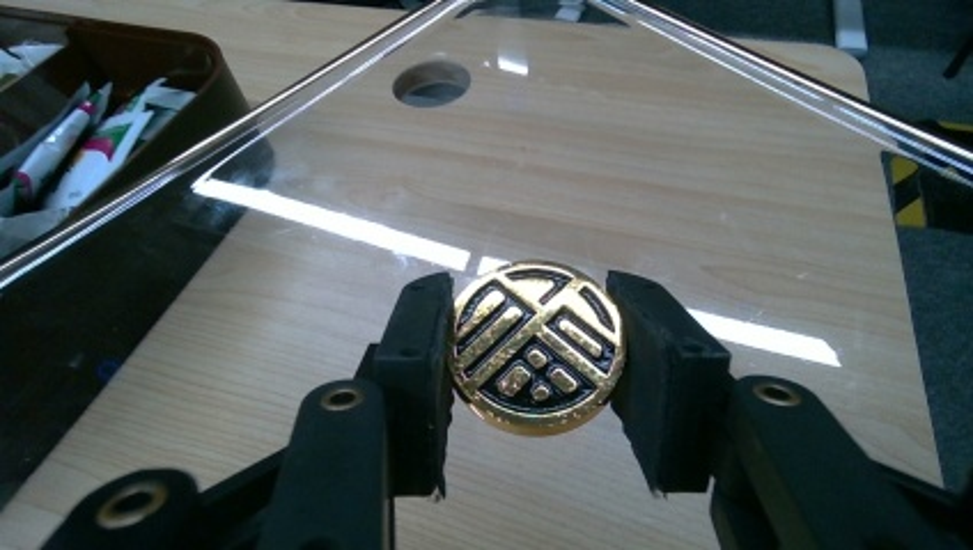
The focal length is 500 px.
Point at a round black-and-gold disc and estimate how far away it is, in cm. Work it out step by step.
Pixel: (538, 347)
Endpoints: (536, 262), (536, 434)
Size in pixels = 434 - 262 = 172 px
Actual size ~ 3.3 cm
Distance = focal length * actual size / size in pixels = 500 * 3.3 / 172 = 9.6 cm
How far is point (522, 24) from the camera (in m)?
0.350
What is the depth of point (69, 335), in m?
0.192
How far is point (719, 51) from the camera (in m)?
0.164
